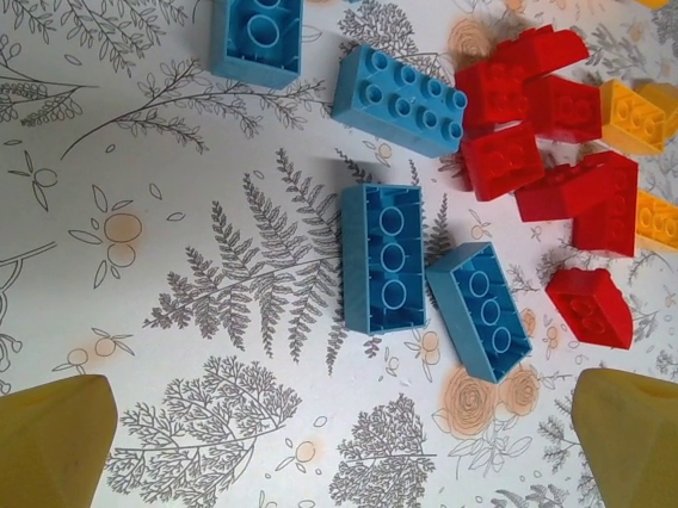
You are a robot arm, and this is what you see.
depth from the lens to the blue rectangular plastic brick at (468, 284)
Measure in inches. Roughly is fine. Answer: 9
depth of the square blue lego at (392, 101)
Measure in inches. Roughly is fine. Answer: 8
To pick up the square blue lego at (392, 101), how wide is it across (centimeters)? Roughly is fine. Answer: 3
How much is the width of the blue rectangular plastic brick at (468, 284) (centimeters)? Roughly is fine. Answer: 4
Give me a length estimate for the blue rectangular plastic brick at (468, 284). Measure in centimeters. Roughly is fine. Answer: 7
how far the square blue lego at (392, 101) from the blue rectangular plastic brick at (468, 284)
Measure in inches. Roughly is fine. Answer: 4
